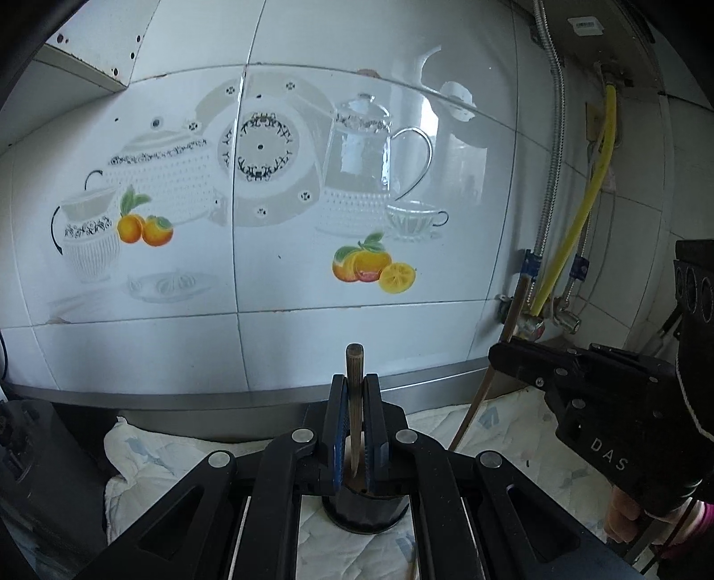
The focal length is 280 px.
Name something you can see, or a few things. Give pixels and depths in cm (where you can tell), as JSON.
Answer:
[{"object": "white quilted cloth", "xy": [147, 464], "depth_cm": 25.4}, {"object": "wooden chopstick", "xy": [355, 393], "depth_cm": 11.9}, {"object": "black round holder", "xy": [366, 509], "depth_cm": 23.2}, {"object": "yellow hose", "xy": [594, 188]}]

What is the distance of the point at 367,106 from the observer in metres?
0.213

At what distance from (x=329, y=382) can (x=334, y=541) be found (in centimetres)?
21.2

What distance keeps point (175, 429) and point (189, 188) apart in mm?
286

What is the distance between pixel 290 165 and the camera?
0.221 metres

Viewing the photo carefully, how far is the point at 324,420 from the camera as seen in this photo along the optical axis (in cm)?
8.5

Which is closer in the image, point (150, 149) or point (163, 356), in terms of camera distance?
point (150, 149)

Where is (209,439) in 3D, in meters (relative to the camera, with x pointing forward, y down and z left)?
(0.293, 0.170, 0.194)

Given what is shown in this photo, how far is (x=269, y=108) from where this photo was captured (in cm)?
18.9

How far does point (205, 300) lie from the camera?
25.0cm

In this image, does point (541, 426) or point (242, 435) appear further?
point (541, 426)

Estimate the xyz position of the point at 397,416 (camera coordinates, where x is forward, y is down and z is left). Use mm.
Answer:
(89, 37, -14)

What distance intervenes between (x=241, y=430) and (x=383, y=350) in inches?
8.41

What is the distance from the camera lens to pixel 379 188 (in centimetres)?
25.8

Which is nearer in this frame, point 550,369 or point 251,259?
point 550,369

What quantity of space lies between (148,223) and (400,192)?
0.256 m

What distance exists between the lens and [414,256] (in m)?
0.306

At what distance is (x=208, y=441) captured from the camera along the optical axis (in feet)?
0.951
